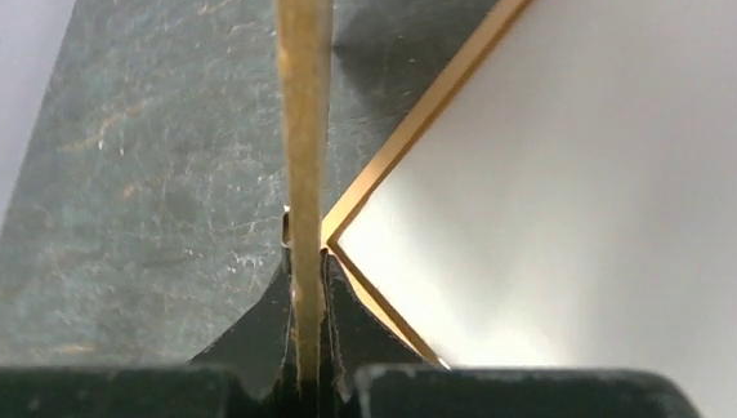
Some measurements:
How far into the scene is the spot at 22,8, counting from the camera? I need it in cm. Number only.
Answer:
77.1
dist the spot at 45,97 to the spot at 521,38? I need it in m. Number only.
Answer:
0.660
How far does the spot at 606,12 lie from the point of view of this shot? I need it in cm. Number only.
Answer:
36.7
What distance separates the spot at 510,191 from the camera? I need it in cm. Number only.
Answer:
36.9
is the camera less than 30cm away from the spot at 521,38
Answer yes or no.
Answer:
No
